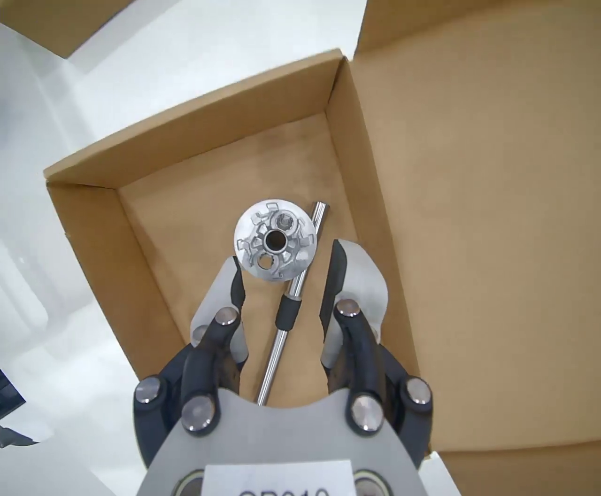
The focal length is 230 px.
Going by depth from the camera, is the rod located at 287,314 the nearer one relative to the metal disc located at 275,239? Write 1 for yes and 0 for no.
0

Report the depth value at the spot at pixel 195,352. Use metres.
Its depth is about 0.072 m.

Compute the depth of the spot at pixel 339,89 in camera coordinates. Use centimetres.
Roughly 14.2 cm.

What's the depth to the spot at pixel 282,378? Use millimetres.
The spot at pixel 282,378 sits about 240 mm away.

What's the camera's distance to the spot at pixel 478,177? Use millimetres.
Roughly 123 mm.

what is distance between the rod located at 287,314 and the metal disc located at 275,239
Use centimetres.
~8.8 cm

